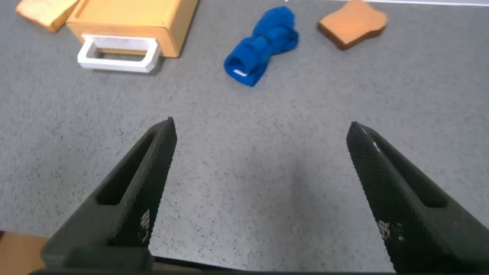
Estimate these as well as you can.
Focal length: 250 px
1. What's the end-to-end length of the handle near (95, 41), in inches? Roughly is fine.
About 6 inches.
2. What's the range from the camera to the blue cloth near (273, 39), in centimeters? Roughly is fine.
About 45 centimeters.
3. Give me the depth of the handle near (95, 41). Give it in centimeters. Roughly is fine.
The camera is 47 centimeters from the handle near (95, 41).
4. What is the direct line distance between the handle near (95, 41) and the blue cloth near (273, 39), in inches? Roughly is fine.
Close to 13 inches.
